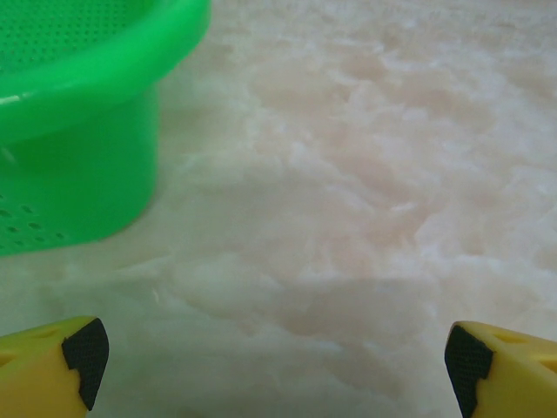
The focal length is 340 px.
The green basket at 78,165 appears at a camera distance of 0.103 meters.
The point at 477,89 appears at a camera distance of 0.253 meters.
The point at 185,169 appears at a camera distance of 0.186 meters.
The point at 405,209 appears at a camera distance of 0.178 meters.
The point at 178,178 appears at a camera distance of 0.182 meters.
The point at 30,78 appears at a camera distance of 0.065 meters.
